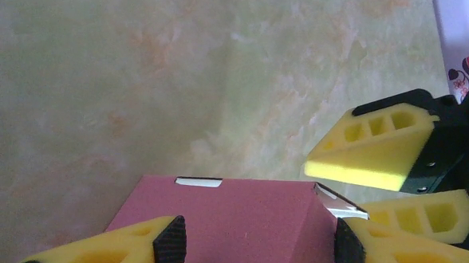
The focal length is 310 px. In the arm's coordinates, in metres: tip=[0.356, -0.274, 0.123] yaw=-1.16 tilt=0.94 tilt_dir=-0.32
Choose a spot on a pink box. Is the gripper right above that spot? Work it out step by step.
Pink box: at (259, 234)
Spot straight below the gripper: (258, 212)
Offset right in the image ~ -0.001 m
Offset up in the image ~ -0.006 m
Image right, in the arm's axes = (cos(yaw), sin(yaw)) = (cos(-1.16), sin(-1.16)) = (0.399, -0.917)
Image up, in the arm's axes = (-sin(yaw), cos(yaw)) = (0.917, 0.399)
Move = offset right * image right + offset up * image up = -0.001 * (0.399, -0.917) + (-0.006) * (0.917, 0.399) = (-0.006, -0.001) m
Target = tip + move = (0.356, -0.274) + (-0.006, -0.001) = (0.350, -0.275) m
Length of the move = sqrt((-0.006)**2 + (-0.001)**2) = 0.006 m
Lined up (within 0.02 m)? 0.006 < 0.02, so yes
